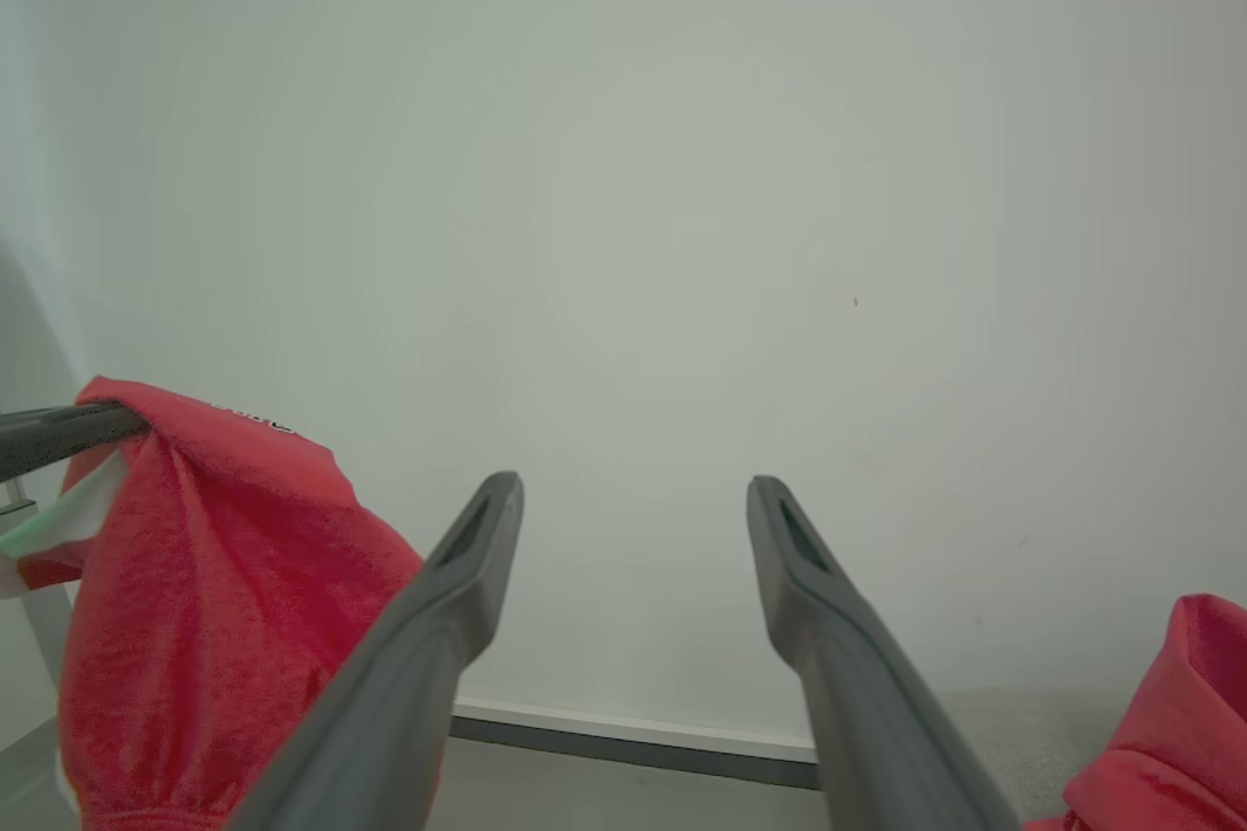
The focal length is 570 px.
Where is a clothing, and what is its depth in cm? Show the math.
Location: (209, 528)
Endpoints: (59, 727), (288, 430)
Size in the image = √((288 - 59)² + (727 - 430)²) = 375 px
True size ≈ 13.6 cm
Depth = focal length × true size / size in the image = 570 × 13.6 / 375 = 20.7 cm
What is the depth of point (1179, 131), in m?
0.452
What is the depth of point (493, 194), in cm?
59.3
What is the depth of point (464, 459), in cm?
68.9
